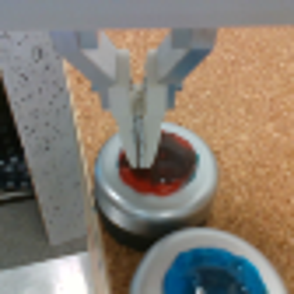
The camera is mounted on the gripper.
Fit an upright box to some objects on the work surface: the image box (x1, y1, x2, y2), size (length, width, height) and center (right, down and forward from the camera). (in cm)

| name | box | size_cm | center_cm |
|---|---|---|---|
| silver metal container | [94, 122, 217, 238] | [6.5, 5.6, 4.1] | [0.5, 2.5, 20.5] |

